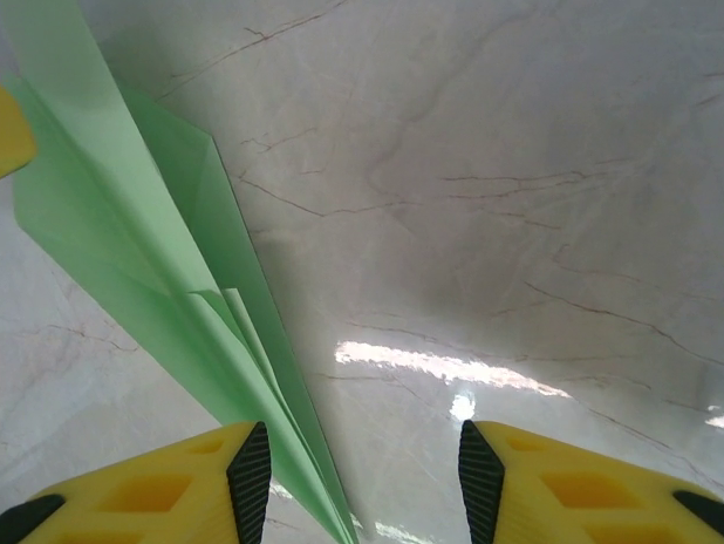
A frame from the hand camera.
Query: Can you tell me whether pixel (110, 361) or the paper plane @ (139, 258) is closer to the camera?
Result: The paper plane @ (139, 258).
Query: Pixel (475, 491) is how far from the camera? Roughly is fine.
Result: 8 centimeters.
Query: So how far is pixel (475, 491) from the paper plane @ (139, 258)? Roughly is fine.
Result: 13 centimeters.
